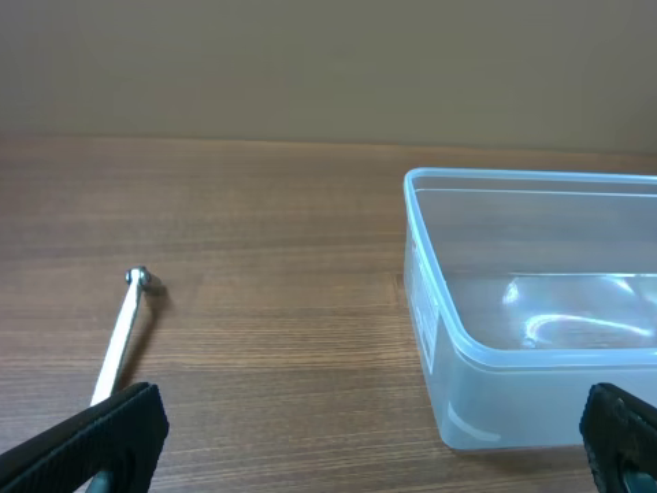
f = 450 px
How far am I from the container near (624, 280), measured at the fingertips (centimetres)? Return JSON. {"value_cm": 38.2}
